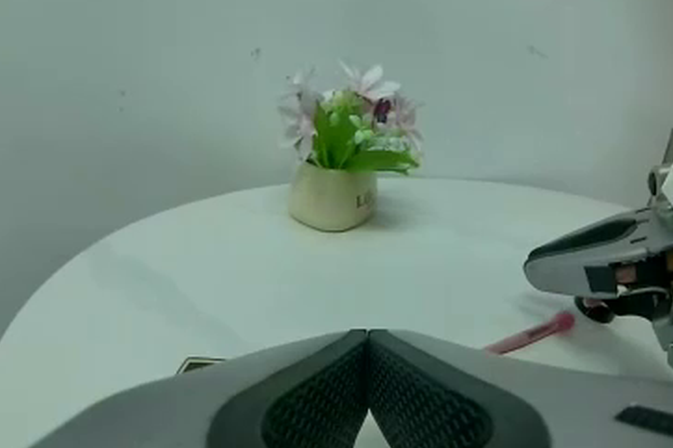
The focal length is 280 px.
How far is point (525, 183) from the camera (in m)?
0.656
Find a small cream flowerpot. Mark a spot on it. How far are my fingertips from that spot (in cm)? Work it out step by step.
Where the fingertips would meet: pixel (377, 324), depth ≈ 11.0 cm
Small cream flowerpot: pixel (328, 199), depth ≈ 32.6 cm
Forward = object depth - fingertip depth = 32.6 - 11.0 = 21.6 cm
Right of the fingertips ≈ -4.3 cm
Down from the fingertips ≈ -4.8 cm
Total distance = √(forward² + right² + down²) = √(21.6² + (-4.3)² + (-4.8)²) = 22.5 cm
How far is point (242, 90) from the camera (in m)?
0.440
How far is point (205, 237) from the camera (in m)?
0.298
